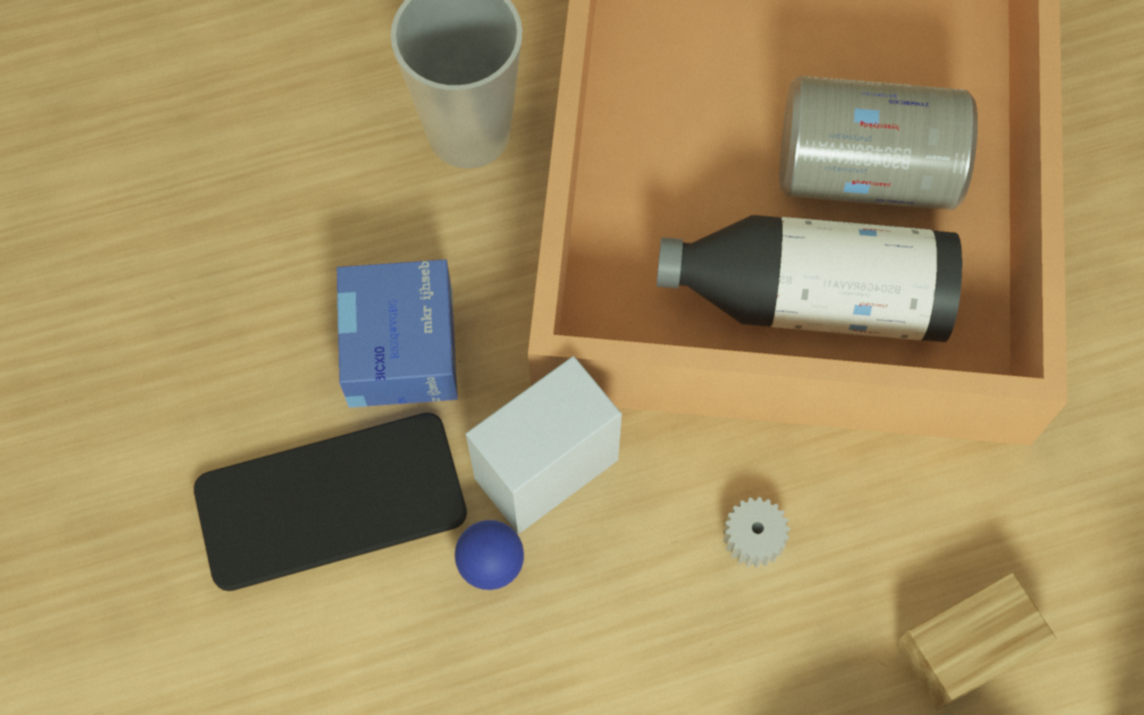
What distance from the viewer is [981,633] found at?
0.862 metres

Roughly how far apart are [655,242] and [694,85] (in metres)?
0.117

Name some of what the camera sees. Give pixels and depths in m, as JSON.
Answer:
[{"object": "cup", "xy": [457, 59], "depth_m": 0.991}, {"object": "phone", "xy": [328, 501], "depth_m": 0.922}]

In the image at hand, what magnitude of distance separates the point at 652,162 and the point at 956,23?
0.229 metres

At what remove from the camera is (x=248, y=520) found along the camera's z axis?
918mm

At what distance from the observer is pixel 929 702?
886 millimetres

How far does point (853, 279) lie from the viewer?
0.910 meters

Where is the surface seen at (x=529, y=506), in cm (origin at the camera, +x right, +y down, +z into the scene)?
(-2.4, 8.4, 88.8)

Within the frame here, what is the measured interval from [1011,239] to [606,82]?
27.7 cm

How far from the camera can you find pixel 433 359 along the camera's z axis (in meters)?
0.916

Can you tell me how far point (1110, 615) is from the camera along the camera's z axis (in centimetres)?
90.4

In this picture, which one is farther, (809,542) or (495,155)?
(495,155)

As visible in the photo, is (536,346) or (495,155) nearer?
(536,346)

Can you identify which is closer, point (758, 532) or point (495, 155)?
point (758, 532)

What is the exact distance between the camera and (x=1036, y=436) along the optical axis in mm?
927

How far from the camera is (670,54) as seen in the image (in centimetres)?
103.9

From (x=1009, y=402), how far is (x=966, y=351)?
8.5 centimetres

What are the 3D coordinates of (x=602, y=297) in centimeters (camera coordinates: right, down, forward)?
(1.9, -3.7, 97.5)
